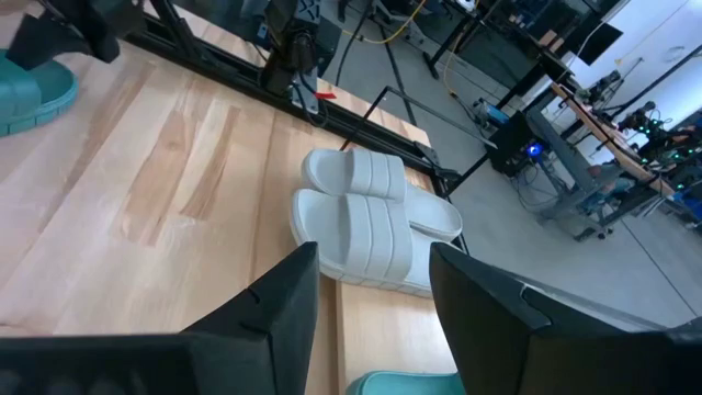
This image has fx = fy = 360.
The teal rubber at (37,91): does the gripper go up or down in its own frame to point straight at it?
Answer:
It's up in the gripper's frame.
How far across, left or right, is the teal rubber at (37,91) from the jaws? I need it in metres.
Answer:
Roughly 0.317 metres to the left.
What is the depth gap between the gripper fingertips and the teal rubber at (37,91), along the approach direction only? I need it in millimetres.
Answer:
265 millimetres forward.
